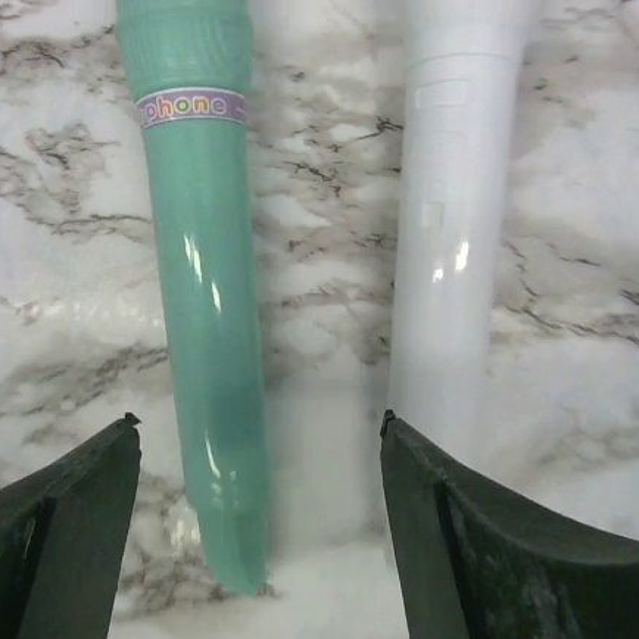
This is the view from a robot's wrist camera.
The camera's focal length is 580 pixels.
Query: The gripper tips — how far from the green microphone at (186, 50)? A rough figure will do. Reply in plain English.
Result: 0.12 m, roughly.
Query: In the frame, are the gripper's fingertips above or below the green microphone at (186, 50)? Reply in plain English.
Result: In the frame, the gripper's fingertips are below the green microphone at (186, 50).
